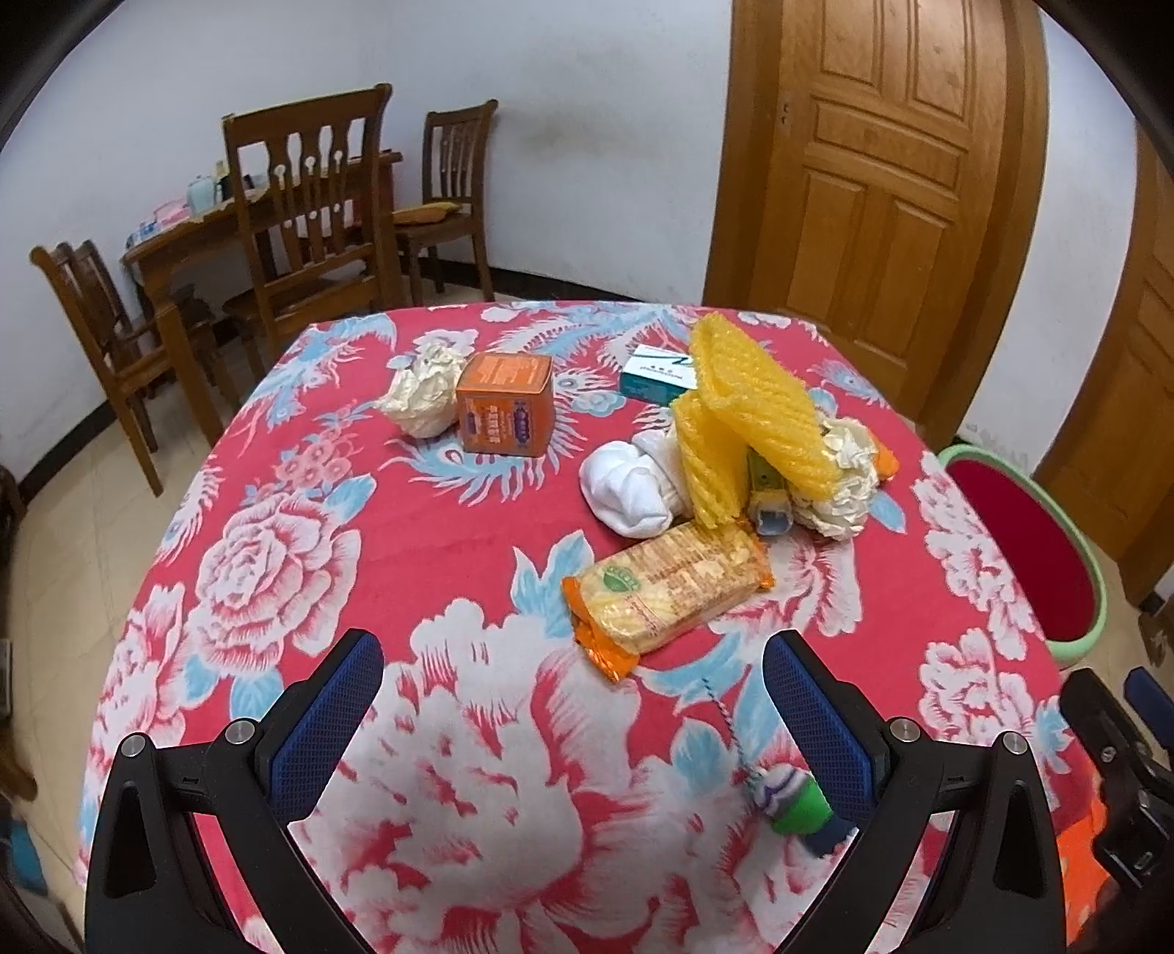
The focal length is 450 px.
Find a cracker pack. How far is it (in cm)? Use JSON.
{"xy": [665, 588], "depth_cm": 17.7}
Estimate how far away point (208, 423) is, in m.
0.903
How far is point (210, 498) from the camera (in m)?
0.230
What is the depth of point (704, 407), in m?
0.170
